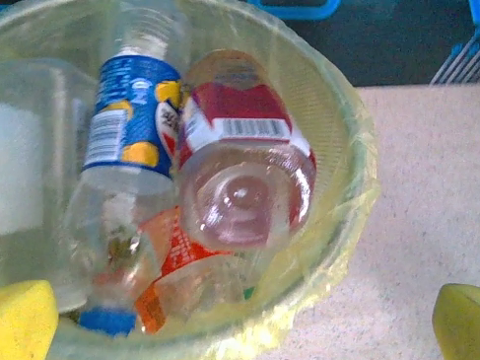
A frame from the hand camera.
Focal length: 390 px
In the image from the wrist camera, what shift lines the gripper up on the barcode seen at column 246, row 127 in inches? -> Right: 0.0 inches / up: 0.2 inches
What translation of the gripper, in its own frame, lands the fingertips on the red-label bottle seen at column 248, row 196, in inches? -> Right: 0.1 inches / down: 1.0 inches / forward: 3.5 inches
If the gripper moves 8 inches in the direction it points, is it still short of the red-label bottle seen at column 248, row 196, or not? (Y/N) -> N
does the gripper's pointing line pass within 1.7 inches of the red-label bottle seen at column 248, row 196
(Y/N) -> Y
